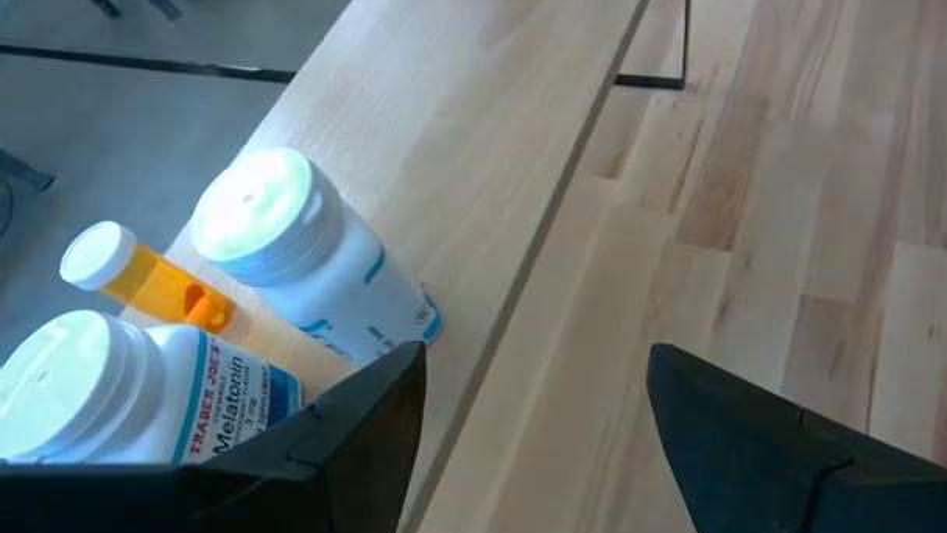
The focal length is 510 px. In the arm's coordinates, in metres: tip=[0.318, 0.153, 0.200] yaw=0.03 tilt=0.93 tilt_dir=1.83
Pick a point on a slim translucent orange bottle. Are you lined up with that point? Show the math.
Slim translucent orange bottle: pixel (112, 265)
Where the gripper would land, going straight down: (630, 499)
Offset right in the picture ≈ -0.161 m
Offset up in the picture ≈ 0.060 m
Picture right, in the arm's axes = (cos(yaw), sin(yaw)) = (cos(0.03), sin(0.03)) = (1.000, 0.030)
Picture up, in the arm's axes = (-sin(yaw), cos(yaw)) = (-0.030, 1.000)
Move = offset right × picture right + offset up × picture up = -0.161 × (1.000, 0.030) + 0.060 × (-0.030, 1.000) = (-0.163, 0.055) m
Target = tip + move = (0.318, 0.153) + (-0.163, 0.055) = (0.155, 0.208) m
Length of the move = √((-0.163)² + 0.055²) = 0.172 m
Lined up (within 0.02 m)? 0.172 ≥ 0.02, so no
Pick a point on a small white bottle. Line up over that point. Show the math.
Small white bottle: pixel (278, 231)
Where the gripper would land, going straight down: (630, 499)
Offset right in the picture ≈ -0.066 m
Offset up in the picture ≈ 0.039 m
Picture right, in the arm's axes = (cos(yaw), sin(yaw)) = (cos(0.03), sin(0.03)) = (1.000, 0.030)
Picture up, in the arm's axes = (-sin(yaw), cos(yaw)) = (-0.030, 1.000)
Move = offset right × picture right + offset up × picture up = -0.066 × (1.000, 0.030) + 0.039 × (-0.030, 1.000) = (-0.067, 0.037) m
Target = tip + move = (0.318, 0.153) + (-0.067, 0.037) = (0.251, 0.190) m
Length of the move = √((-0.067)² + 0.037²) = 0.077 m
Lined up before moving (within 0.02 m)? 0.077 ≥ 0.02, so no
